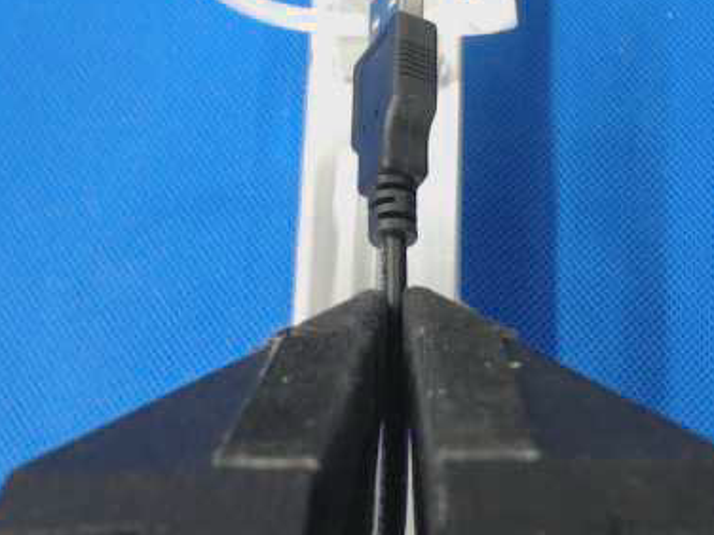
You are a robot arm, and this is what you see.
The range from the camera to the surface at (137, 139) is 10.0 inches.
The camera is separated from the surface at (114, 148) by 10.0 inches.
Along the camera's viewing axis, the surface at (107, 90) is 10.2 inches out.
The distance between the camera and the surface at (631, 141) comes out to 10.1 inches.
The depth of the surface at (468, 211) is 9.8 inches.
The distance of the surface at (78, 329) from the surface at (107, 90) is about 2.1 inches.
The camera is separated from the surface at (78, 329) by 9.4 inches.
Measured from the camera, the surface at (173, 298) is 9.6 inches away.
